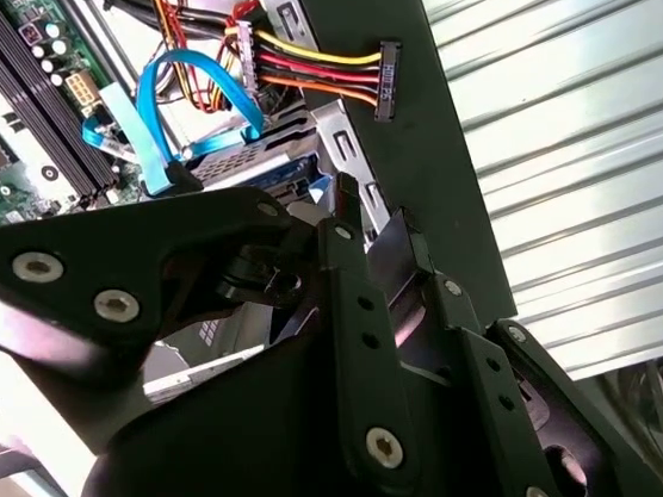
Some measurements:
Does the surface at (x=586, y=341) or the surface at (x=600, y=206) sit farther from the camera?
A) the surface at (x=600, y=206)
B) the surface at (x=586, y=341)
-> B
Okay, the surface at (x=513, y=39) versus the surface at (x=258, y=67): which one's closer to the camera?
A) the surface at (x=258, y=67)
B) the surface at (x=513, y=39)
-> A
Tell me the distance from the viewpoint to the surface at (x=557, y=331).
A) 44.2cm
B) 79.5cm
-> A
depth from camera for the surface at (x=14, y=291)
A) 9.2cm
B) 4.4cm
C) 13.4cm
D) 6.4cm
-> D
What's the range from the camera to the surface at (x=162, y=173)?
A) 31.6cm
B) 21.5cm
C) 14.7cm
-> C
